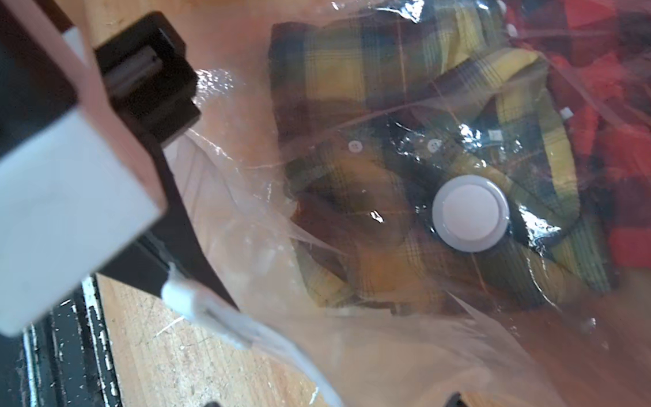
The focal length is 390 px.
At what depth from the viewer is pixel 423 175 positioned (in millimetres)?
332

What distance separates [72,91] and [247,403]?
30.6cm

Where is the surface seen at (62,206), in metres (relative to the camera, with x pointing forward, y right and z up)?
(0.055, -0.037, 0.000)

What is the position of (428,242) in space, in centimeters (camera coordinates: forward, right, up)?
(32.4, 8.7, -3.1)

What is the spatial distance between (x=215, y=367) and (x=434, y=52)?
0.33m

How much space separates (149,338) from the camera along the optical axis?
0.34 m

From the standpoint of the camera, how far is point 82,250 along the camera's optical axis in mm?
58

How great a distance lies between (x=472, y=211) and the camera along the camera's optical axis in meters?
0.32

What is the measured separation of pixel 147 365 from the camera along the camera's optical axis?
329mm

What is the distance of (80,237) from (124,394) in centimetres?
32.8

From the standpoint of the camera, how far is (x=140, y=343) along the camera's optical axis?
1.105ft

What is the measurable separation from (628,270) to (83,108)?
0.37 m

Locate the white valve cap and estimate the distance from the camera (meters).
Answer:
[469,216], 0.317 meters

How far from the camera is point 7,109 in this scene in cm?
4.9

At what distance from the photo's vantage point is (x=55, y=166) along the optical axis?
53mm
